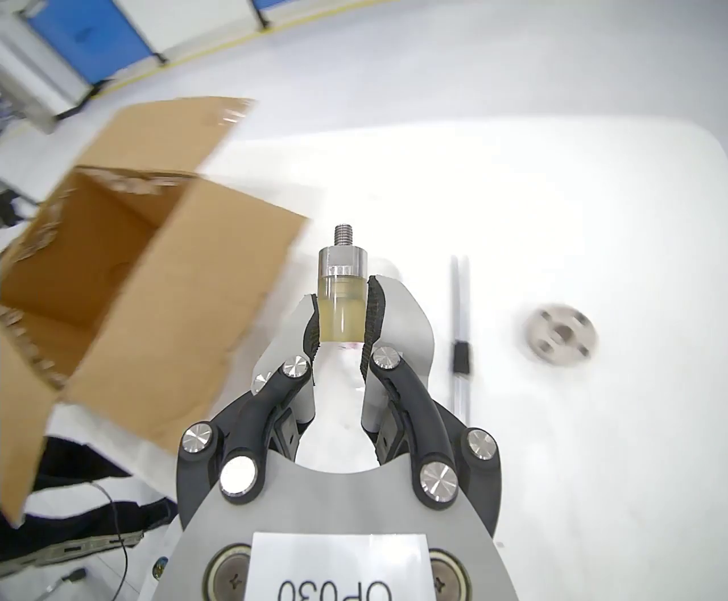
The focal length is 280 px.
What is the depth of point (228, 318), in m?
0.232
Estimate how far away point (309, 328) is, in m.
0.106
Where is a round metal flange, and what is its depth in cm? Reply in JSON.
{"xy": [559, 332], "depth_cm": 25.1}
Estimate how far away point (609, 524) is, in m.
0.197
